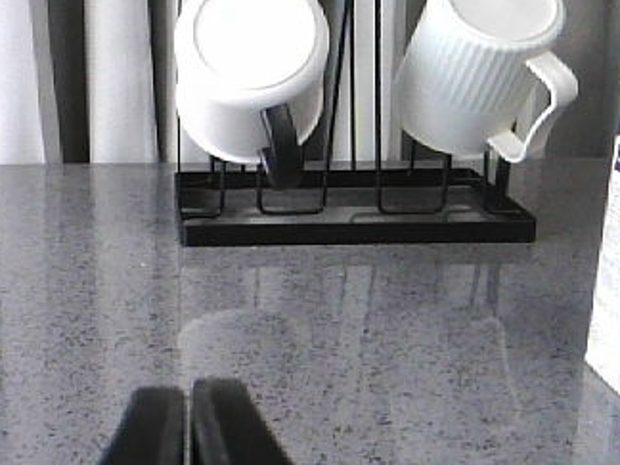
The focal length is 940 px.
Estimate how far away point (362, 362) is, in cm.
42.8
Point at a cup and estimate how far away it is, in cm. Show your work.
Position in the image: (475, 62)
Edges: (416, 30), (575, 97)
Size in pixels = sqrt((575 - 416)^2 + (97 - 30)^2) = 173 px
Physical size ≈ 9.6 cm
Distance from the camera = focal length * physical size / size in pixels = 940 * 9.6 / 173 = 52.2 cm
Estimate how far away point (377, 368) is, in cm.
42.4
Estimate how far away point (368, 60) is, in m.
0.699
